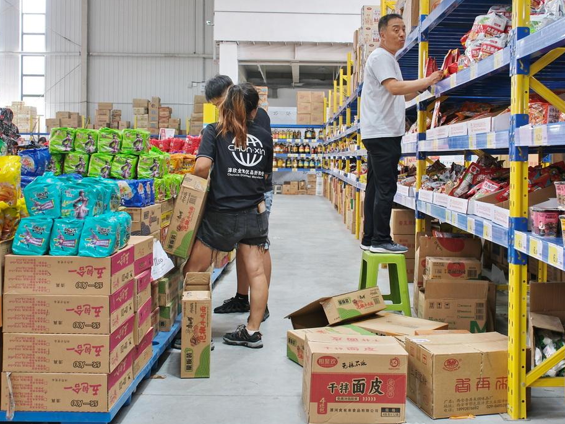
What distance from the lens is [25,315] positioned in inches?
86.0

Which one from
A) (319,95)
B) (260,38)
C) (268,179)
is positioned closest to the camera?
(268,179)

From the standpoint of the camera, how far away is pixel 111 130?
11.5 ft

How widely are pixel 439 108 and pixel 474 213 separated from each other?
1078 mm

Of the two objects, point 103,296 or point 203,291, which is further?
point 203,291

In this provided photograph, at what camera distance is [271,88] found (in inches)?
912

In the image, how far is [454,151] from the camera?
5.30 m

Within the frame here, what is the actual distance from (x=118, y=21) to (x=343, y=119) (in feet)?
42.6

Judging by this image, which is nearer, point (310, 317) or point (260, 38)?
point (310, 317)

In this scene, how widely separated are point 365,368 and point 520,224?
34.7 inches

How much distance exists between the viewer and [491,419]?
2433 millimetres

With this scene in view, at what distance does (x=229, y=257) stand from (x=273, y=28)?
9.38 metres

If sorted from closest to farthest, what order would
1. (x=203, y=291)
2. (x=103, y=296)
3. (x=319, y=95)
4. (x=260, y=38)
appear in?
1. (x=103, y=296)
2. (x=203, y=291)
3. (x=260, y=38)
4. (x=319, y=95)

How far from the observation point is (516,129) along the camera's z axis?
8.06 feet

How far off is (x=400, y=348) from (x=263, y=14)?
12.7 metres

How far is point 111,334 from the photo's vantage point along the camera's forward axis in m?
2.21

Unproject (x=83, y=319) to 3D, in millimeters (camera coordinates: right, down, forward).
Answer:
(-755, 409, 2194)

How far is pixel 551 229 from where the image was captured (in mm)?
2310

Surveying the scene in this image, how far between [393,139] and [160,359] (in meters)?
2.01

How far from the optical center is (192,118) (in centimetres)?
1882

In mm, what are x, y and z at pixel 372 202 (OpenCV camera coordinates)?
(635, -66, 4152)

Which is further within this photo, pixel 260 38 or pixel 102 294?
pixel 260 38

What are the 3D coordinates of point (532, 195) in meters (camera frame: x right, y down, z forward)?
(1.11, -0.07, 2.62)
